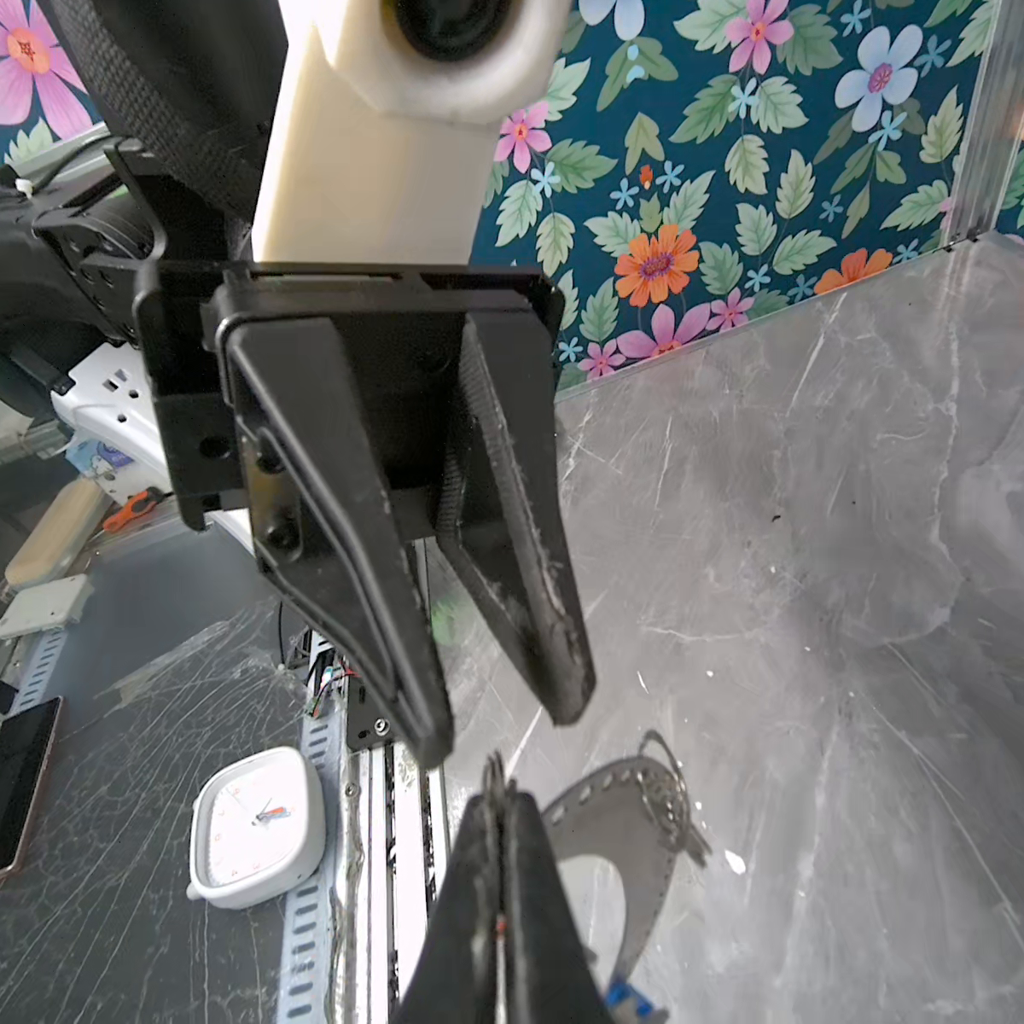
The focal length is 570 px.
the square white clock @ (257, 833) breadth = 104 mm
